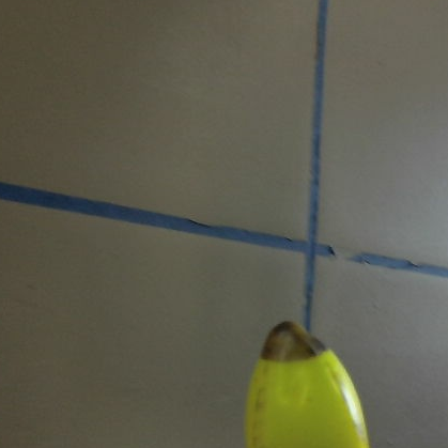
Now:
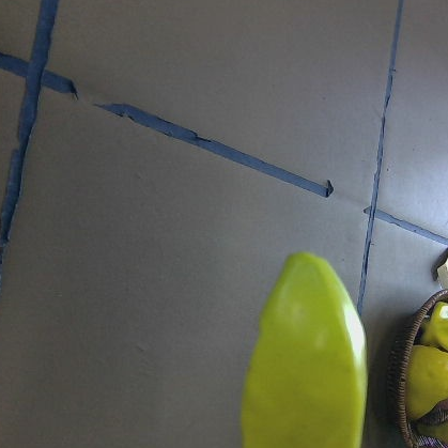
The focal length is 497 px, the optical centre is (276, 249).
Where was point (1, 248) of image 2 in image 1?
hidden
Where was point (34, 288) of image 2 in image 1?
hidden
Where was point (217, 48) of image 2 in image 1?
[418, 189]
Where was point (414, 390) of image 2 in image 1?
out of view
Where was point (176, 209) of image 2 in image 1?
[402, 325]
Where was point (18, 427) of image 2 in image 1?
out of view
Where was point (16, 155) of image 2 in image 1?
[304, 309]
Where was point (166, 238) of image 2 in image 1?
[397, 351]
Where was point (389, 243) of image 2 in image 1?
out of view
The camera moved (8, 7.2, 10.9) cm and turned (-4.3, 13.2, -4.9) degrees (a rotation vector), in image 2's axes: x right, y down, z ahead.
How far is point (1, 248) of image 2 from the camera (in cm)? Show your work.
Match in image 1: hidden, so can't triangulate
Depth ≈ 28.9 cm
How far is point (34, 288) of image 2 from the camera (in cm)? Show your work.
Match in image 1: hidden, so can't triangulate
Depth ≈ 30.5 cm
